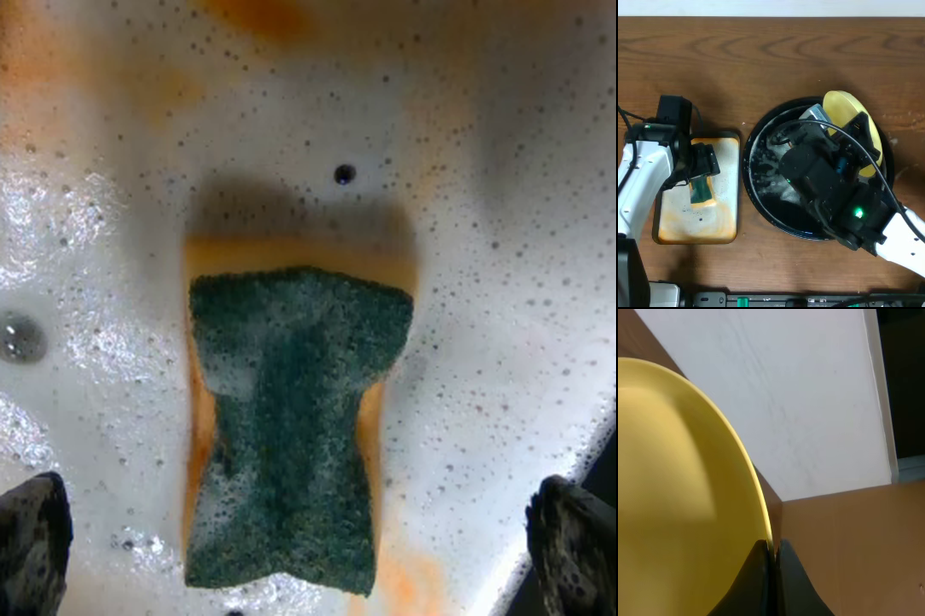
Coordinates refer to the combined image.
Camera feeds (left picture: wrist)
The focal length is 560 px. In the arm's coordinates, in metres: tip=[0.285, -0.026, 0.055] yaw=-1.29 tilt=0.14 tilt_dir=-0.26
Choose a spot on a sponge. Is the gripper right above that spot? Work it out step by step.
Sponge: pixel (293, 427)
Spot straight below the gripper: (284, 400)
Error right in the image: about 0.001 m
Error up in the image: about -0.007 m
Image right, in the arm's axes = (cos(yaw), sin(yaw)) = (cos(-1.29), sin(-1.29)) = (0.277, -0.961)
Image up, in the arm's axes = (-sin(yaw), cos(yaw)) = (0.961, 0.277)
Move = error right * image right + error up * image up = 0.001 * (0.277, -0.961) + (-0.007) * (0.961, 0.277) = (-0.006, -0.003) m
Goal = tip + move = (0.285, -0.026) + (-0.006, -0.003) = (0.279, -0.029) m
Length of the move = sqrt((-0.006)^2 + (-0.003)^2) = 0.007 m
Lined up (within 0.02 m)? 0.007 < 0.02, so yes
